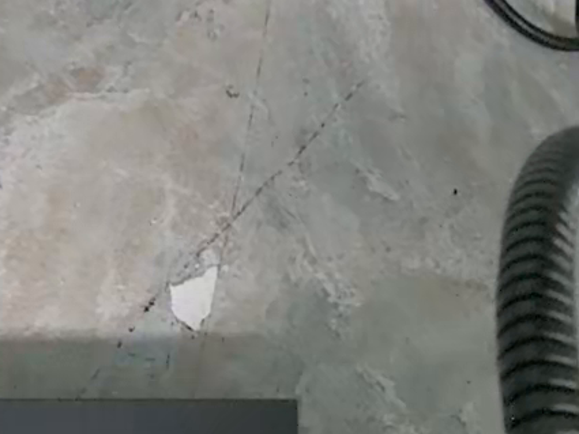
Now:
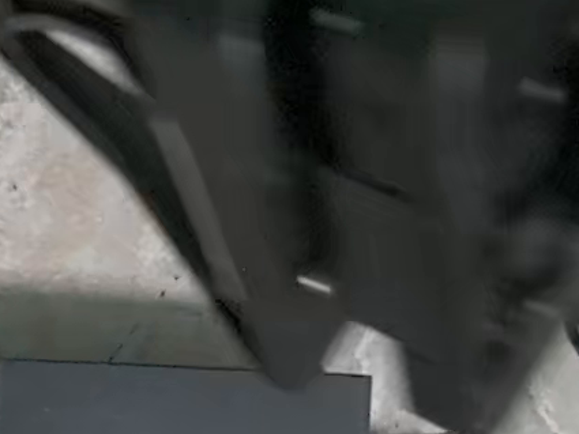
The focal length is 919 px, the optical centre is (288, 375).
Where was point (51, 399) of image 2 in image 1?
[19, 432]
